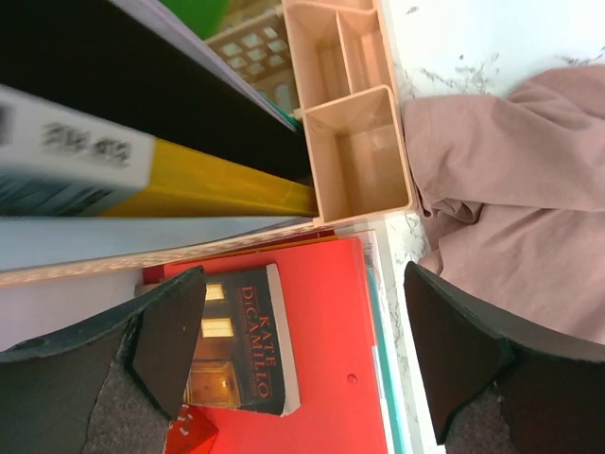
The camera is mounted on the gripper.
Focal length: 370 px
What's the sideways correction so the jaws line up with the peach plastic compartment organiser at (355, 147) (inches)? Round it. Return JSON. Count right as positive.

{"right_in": 2}

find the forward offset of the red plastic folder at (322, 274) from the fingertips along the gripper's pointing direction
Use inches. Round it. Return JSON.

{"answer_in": 3}

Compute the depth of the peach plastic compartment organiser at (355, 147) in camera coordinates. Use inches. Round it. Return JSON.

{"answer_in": 13}

